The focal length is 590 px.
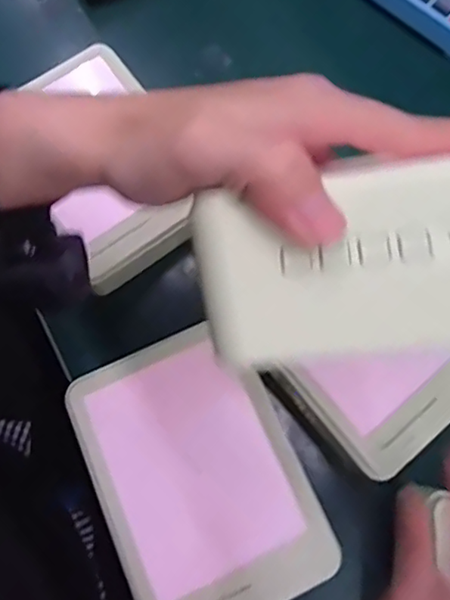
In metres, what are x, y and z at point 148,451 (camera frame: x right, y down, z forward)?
(-0.049, 0.091, 0.382)

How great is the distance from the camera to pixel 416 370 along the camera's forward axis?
35.0cm

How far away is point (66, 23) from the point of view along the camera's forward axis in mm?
441

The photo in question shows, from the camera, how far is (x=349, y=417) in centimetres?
34.8

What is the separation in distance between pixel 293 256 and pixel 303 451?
241mm

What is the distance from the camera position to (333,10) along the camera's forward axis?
490 millimetres

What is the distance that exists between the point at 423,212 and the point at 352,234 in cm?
2.1

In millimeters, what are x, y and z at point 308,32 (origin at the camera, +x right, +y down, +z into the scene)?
(76, -239, 502)

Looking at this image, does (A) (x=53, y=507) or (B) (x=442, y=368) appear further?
(A) (x=53, y=507)

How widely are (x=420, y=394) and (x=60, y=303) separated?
0.206 m

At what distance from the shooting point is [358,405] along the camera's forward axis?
349mm

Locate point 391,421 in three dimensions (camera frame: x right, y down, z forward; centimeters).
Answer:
(8.8, 6.2, 34.5)

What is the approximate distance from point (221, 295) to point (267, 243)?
2.1cm

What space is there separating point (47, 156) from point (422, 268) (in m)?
0.132

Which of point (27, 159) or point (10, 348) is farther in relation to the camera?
point (10, 348)

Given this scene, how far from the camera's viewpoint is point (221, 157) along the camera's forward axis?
0.164 m

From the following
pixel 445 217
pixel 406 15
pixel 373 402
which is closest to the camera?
pixel 445 217

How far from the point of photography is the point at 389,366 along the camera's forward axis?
0.353 m

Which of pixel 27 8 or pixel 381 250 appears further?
pixel 27 8

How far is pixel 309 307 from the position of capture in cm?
18.1

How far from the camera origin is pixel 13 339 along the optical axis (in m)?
0.496

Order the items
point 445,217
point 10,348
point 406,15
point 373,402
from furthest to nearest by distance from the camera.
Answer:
point 10,348 → point 406,15 → point 373,402 → point 445,217

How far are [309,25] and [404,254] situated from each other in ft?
1.304
